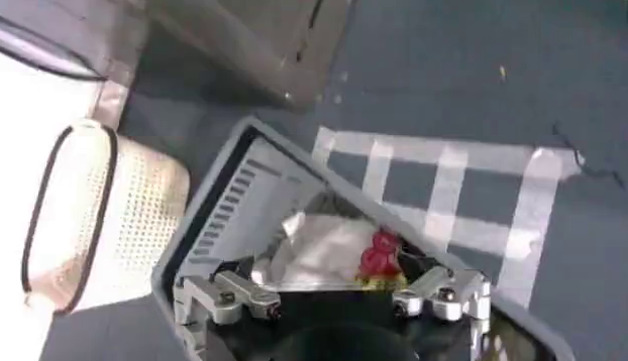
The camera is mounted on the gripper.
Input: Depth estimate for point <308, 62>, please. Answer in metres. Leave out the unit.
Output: 0.531
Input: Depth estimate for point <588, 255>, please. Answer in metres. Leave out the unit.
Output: 0.355
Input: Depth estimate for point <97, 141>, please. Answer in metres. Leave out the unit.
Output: 0.676
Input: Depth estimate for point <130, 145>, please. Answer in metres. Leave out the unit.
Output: 0.593
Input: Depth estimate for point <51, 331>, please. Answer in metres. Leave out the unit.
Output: 0.914
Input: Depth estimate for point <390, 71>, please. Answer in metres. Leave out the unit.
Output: 0.528
